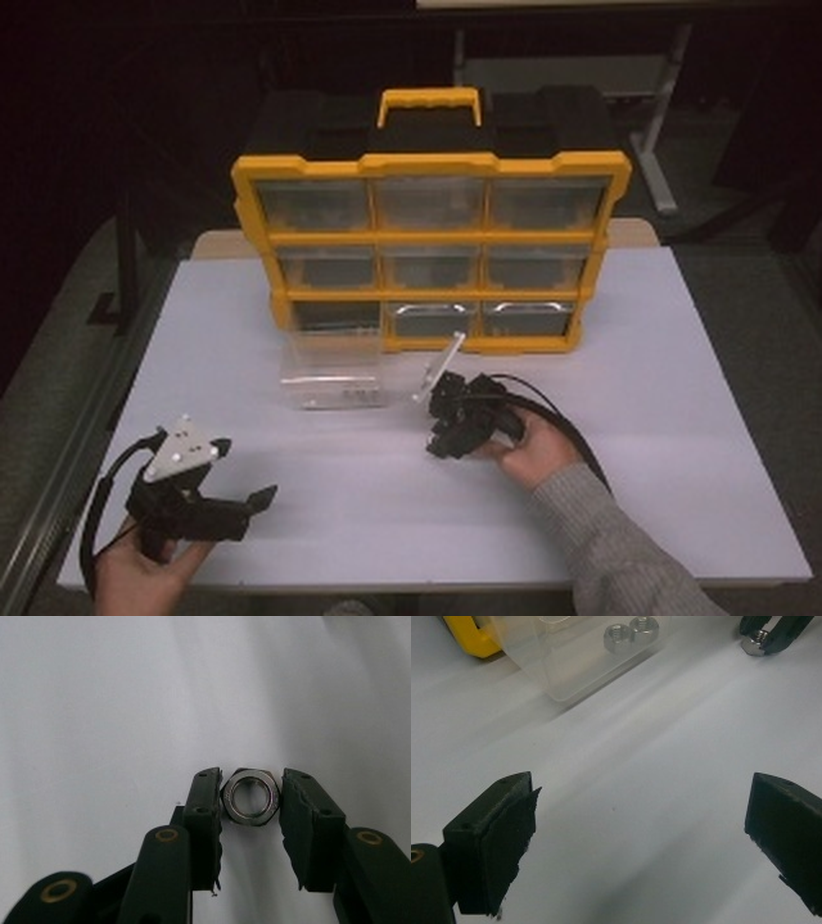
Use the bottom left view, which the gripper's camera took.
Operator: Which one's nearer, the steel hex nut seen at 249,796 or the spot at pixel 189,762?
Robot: the steel hex nut seen at 249,796
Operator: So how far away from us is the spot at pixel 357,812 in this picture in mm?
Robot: 107 mm
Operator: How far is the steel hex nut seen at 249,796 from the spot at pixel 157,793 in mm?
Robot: 43 mm
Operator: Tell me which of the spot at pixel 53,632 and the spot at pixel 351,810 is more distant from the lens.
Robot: the spot at pixel 53,632
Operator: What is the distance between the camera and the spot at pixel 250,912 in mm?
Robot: 109 mm
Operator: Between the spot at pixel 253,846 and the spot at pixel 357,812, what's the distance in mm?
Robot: 43 mm
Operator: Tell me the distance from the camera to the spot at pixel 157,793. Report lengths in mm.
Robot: 120 mm
